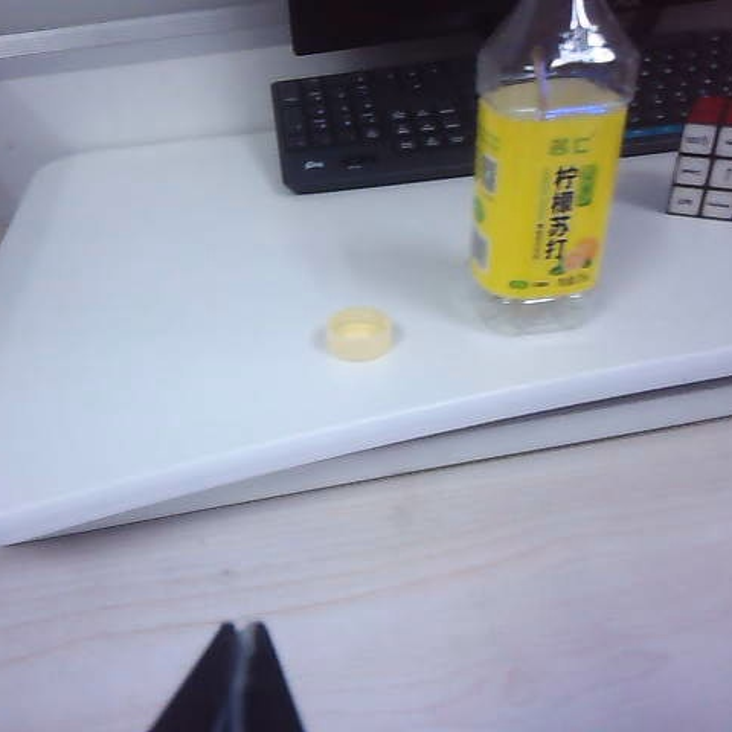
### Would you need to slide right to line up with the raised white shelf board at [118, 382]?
no

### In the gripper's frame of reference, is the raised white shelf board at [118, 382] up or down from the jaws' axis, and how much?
0.090 m down

